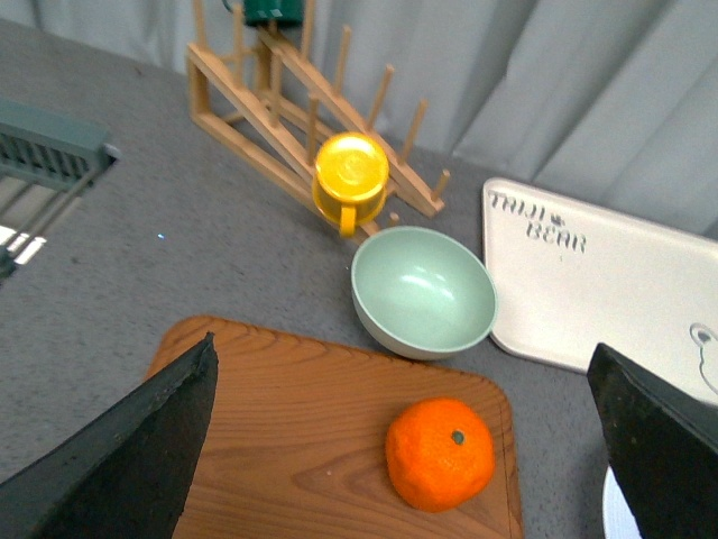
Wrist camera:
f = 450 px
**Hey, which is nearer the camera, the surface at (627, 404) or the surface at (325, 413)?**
surface at (627, 404)

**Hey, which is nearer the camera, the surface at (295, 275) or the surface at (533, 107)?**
surface at (295, 275)

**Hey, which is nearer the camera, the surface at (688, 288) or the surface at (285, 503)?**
surface at (285, 503)

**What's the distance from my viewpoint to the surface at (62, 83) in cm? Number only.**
56.6

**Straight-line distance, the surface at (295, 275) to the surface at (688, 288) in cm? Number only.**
51.1

